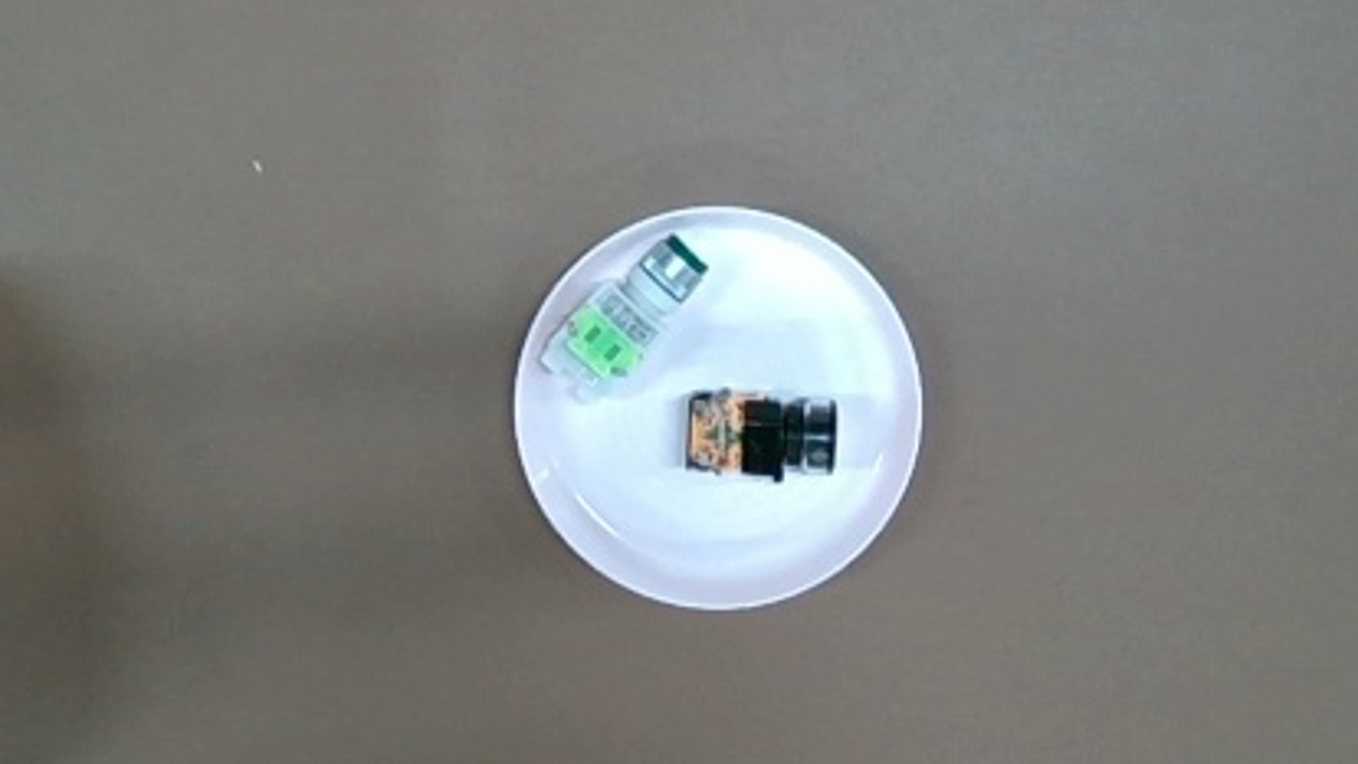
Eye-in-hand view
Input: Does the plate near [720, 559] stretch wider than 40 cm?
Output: nope
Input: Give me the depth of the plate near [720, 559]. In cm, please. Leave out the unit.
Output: 59.9
